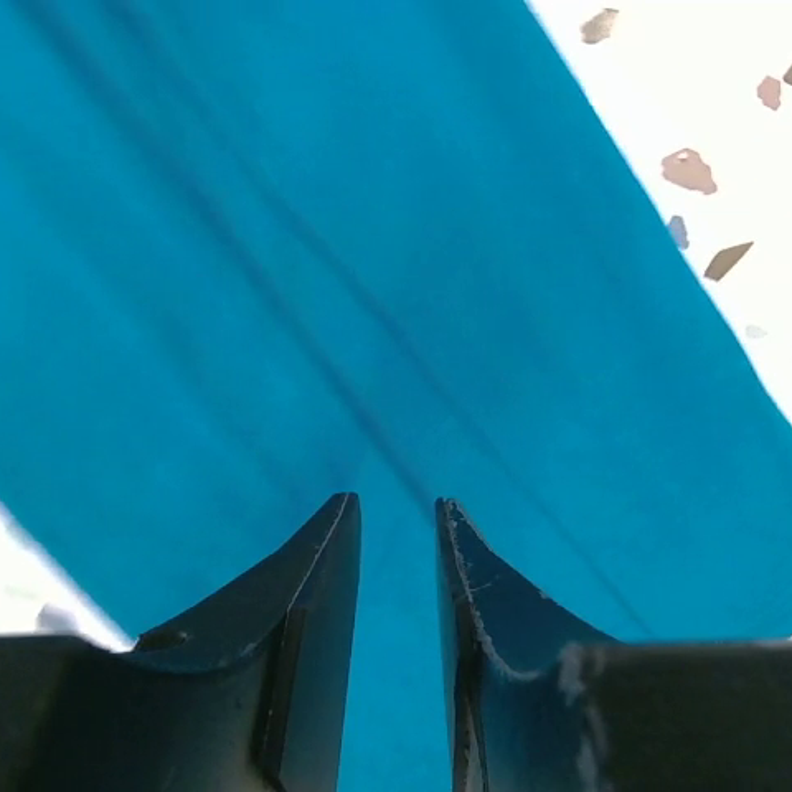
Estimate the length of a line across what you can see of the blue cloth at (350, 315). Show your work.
Real size: about 23.3 cm
Opposite edges: (25, 527), (613, 145)
Size in the image = sqrt((613 - 25)^2 + (527 - 145)^2) = 701 px
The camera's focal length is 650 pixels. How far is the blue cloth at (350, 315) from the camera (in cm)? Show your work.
Depth = focal length * real size / size in the image = 650 * 23.3 / 701 = 21.6 cm
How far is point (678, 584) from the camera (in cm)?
24.8
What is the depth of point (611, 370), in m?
0.221
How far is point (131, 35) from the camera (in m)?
0.179
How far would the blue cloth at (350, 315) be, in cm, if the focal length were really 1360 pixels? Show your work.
Depth = focal length * real size / size in the image = 1360 * 23.3 / 701 = 45.2 cm
